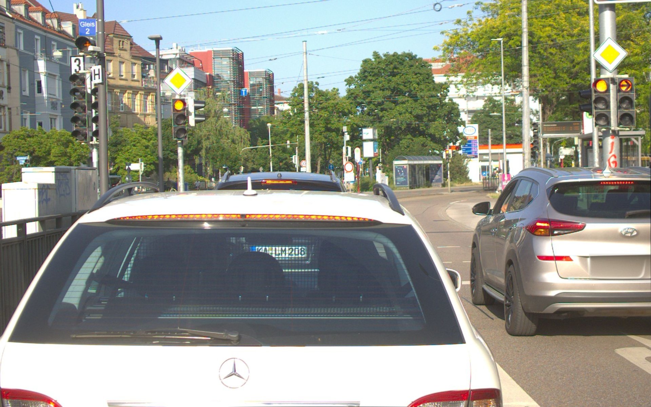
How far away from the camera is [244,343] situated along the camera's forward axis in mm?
3268

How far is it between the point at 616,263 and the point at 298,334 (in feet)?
24.6

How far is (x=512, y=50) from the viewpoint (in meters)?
68.9

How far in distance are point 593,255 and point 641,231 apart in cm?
47

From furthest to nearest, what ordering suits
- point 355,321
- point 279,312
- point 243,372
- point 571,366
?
1. point 571,366
2. point 355,321
3. point 279,312
4. point 243,372

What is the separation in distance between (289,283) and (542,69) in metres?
69.7

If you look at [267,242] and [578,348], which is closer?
[267,242]

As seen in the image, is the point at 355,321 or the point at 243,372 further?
the point at 355,321

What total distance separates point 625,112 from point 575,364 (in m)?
67.3

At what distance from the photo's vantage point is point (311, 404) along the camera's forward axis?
3335 mm

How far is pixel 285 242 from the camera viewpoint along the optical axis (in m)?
3.62

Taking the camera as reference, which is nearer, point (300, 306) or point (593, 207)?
point (300, 306)

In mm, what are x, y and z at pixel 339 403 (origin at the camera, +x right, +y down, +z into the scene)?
(47, 580, 3316)

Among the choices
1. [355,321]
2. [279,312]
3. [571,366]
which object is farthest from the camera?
[571,366]

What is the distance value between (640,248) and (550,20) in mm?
59963

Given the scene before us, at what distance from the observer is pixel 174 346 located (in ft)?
11.0

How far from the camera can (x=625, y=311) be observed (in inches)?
408

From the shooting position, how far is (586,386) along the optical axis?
8.73 metres

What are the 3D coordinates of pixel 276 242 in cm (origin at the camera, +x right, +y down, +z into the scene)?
(-15, 13, 364)

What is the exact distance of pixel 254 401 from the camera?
331 cm

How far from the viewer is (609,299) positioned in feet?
34.0

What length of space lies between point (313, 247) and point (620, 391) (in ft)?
18.2

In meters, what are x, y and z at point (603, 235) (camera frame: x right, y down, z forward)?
(2.50, 0.32, 10.37)
